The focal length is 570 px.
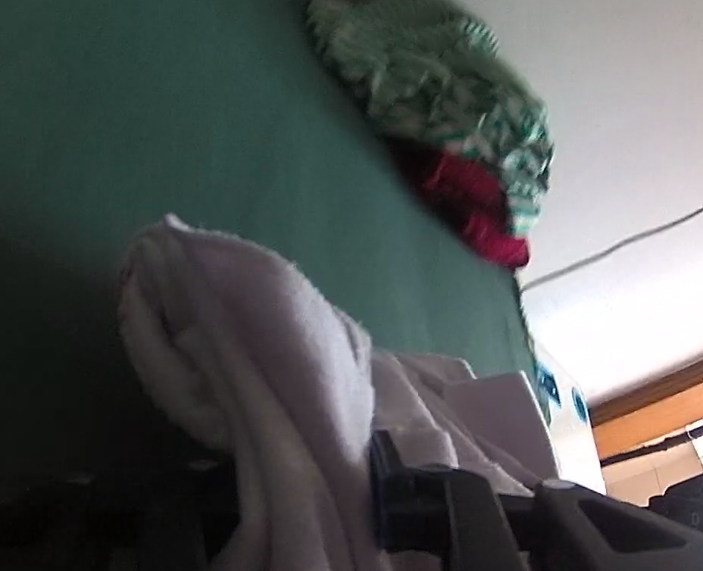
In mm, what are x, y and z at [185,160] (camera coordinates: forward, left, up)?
(280, 86, 66)

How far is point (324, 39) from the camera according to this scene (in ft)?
1.67

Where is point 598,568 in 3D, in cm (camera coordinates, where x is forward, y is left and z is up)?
(6.5, -3.4, -3.8)

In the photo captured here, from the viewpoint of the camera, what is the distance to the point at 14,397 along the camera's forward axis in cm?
15.1

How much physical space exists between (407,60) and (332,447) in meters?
0.51

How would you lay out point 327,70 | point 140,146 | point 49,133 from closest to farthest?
point 49,133, point 140,146, point 327,70

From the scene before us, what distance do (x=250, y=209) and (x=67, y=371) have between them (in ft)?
0.52

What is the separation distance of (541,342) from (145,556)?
1.21 meters

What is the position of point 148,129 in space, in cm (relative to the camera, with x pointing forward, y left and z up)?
(26.6, 10.2, 8.0)

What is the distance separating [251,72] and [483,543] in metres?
0.37

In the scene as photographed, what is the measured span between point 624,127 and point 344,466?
82.2 centimetres

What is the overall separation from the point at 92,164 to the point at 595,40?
2.195 feet

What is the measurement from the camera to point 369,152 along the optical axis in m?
0.49

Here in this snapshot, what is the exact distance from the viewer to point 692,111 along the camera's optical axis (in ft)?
2.40

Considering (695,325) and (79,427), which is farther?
(695,325)

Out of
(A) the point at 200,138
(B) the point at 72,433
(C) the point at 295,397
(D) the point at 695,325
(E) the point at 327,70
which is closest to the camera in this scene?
(C) the point at 295,397

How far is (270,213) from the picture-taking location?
1.055 ft

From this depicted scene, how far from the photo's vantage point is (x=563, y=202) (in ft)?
2.88

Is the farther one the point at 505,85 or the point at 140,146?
the point at 505,85

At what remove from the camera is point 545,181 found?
61.5cm

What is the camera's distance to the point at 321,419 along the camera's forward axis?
0.11 m

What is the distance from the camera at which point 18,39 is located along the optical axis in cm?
21.3

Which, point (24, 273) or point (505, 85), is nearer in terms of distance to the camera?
point (24, 273)
